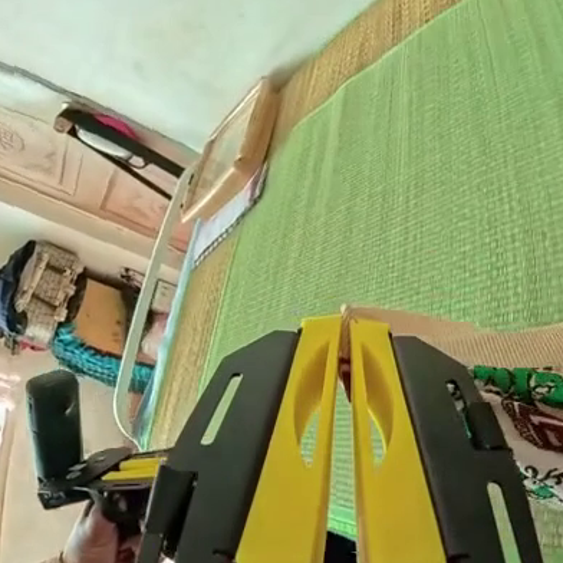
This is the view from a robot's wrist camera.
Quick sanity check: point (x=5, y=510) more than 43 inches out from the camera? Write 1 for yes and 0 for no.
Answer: 1
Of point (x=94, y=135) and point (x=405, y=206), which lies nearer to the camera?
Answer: In the depth comparison of point (x=94, y=135) and point (x=405, y=206), the closer one is point (x=405, y=206).
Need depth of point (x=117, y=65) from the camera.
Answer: The depth of point (x=117, y=65) is 44.5 inches.
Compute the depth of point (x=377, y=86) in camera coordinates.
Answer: The scene depth at point (x=377, y=86) is 25.9 inches.
